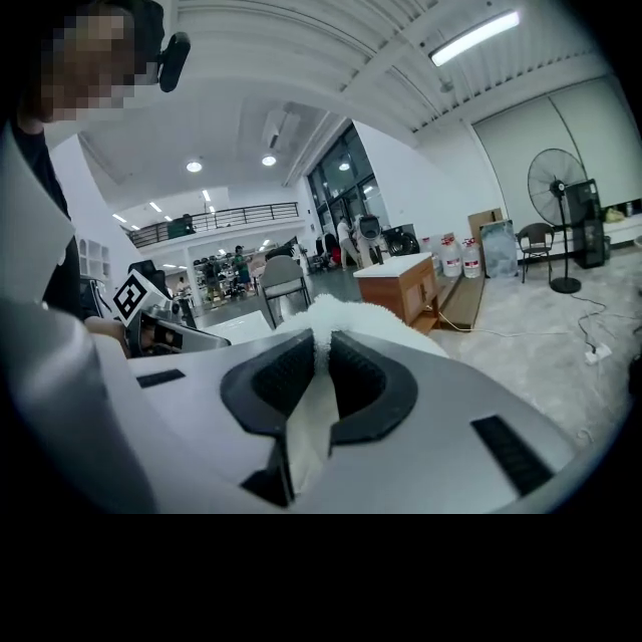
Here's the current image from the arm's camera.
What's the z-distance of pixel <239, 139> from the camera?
4.26 m
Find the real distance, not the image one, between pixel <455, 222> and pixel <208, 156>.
7.90 m
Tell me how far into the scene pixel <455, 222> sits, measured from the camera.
2.28 m
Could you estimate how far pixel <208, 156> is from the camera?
4.35 m
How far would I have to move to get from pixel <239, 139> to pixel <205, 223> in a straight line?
3.66 m
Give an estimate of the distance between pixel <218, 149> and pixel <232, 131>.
0.97 m
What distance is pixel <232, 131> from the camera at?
3.84 m
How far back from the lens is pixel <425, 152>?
2.37 m
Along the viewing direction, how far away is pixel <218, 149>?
4.28 m
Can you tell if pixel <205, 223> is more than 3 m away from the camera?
yep
